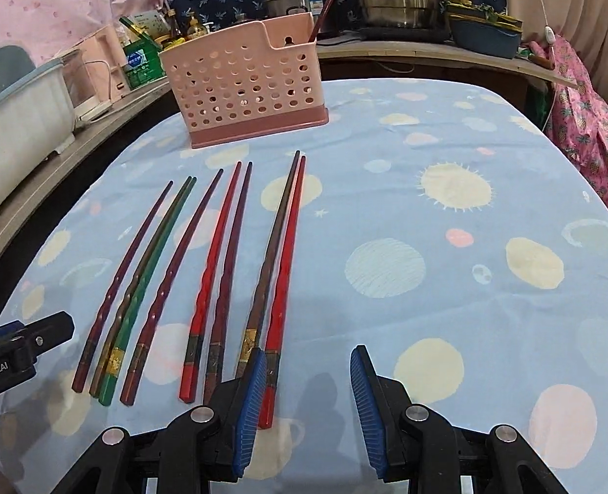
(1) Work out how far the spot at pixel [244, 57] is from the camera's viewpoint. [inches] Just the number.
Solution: 11.5
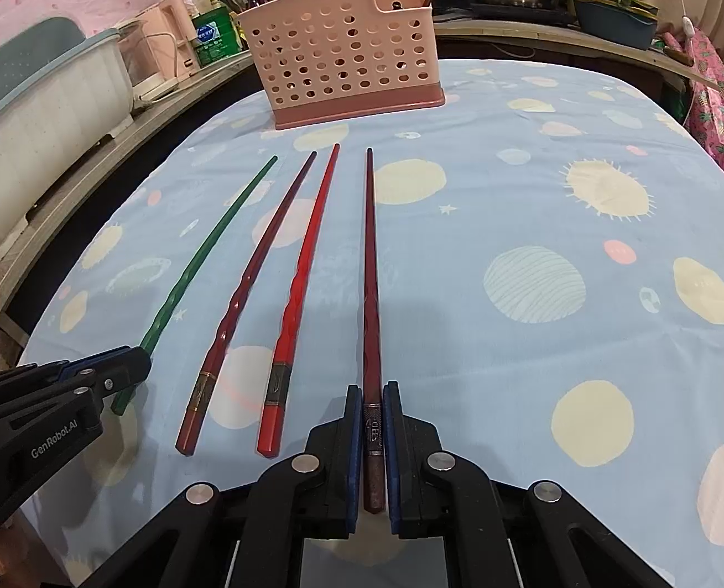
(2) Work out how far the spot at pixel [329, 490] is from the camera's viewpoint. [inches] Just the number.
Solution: 2.8
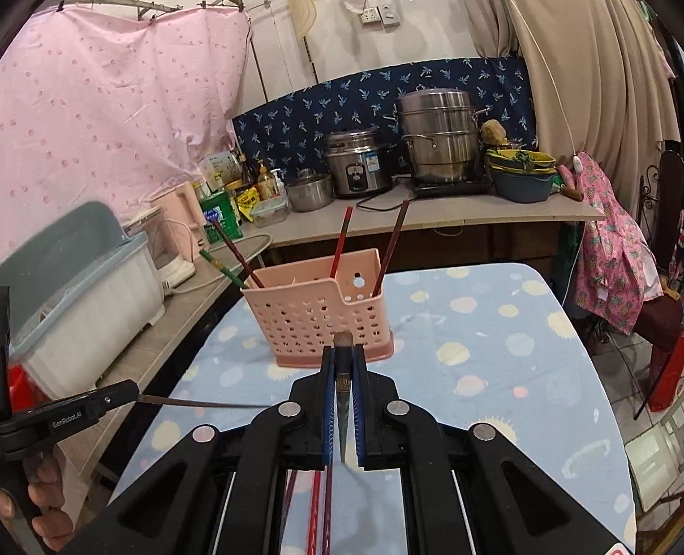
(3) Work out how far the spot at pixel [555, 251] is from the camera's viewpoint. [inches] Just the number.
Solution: 29.6
